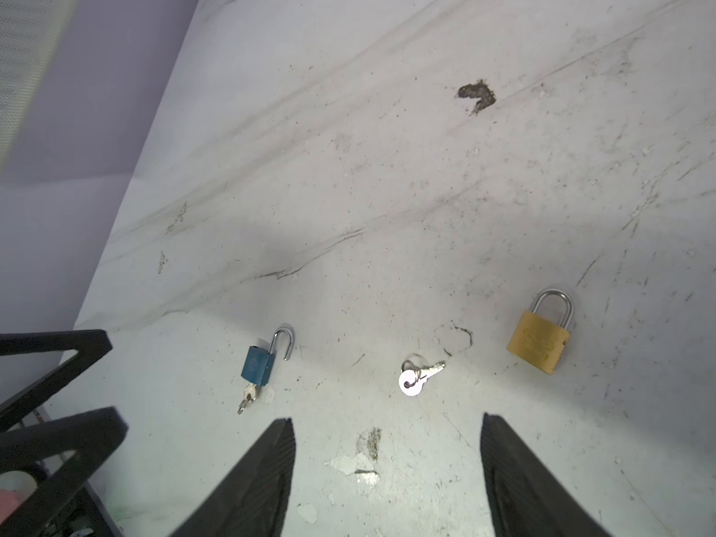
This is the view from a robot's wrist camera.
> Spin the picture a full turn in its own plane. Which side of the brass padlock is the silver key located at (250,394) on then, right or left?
left
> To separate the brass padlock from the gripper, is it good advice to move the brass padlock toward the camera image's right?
yes
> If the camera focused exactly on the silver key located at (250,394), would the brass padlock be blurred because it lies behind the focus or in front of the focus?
in front of the focus
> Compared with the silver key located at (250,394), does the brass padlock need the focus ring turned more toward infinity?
no
